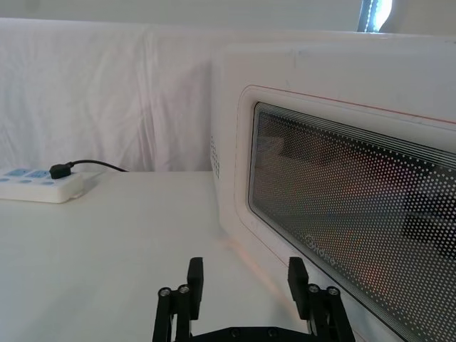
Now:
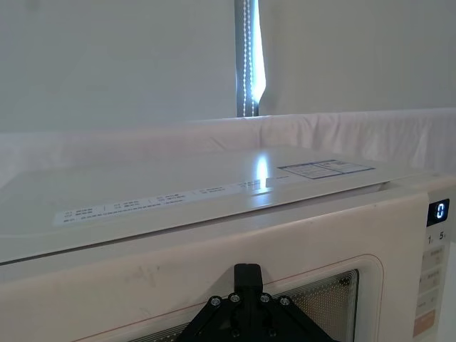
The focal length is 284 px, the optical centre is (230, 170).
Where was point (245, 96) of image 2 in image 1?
[368, 21]
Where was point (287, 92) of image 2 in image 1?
[411, 20]
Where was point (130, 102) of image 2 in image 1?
[268, 20]
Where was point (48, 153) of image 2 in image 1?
[225, 41]
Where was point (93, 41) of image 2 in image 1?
out of view
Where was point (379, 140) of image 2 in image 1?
out of view
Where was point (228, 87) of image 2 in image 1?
[353, 12]
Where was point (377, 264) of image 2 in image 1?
out of view
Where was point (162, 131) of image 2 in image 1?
[302, 34]
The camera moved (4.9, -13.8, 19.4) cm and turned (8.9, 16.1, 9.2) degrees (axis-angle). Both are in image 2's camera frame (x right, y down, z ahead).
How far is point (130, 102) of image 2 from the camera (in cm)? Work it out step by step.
In image 1: (268, 20)
Lens distortion: small
Without the rotation = (268, 20) rotated by (-8.9, -16.1, -9.2) degrees = (168, 73)
Shift in x = 168 − 130 = 38 px
Pixels from centre = 168 − 230 = -62 px
Depth = (focal length × move right − pixels from centre × move ahead) ÷ shift = (284 × 4.9 − (-62) × 19.4) ÷ 38 = (1391.6 − (-1202.8)) ÷ 38 = 2594.4 ÷ 38 = 68.3 cm
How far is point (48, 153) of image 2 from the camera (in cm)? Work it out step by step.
In image 1: (225, 41)
Lens distortion: small
Without the rotation = (225, 41) rotated by (-8.9, -16.1, -9.2) degrees = (128, 95)
Shift in x = 128 − 48 = 80 px
Pixels from centre = 128 − 230 = -102 px
Depth = (focal length × move right − pixels from centre × move ahead) ÷ shift = (284 × 4.9 − (-102) × 19.4) ÷ 80 = (1391.6 − (-1978.8)) ÷ 80 = 3370.4 ÷ 80 = 42.1 cm
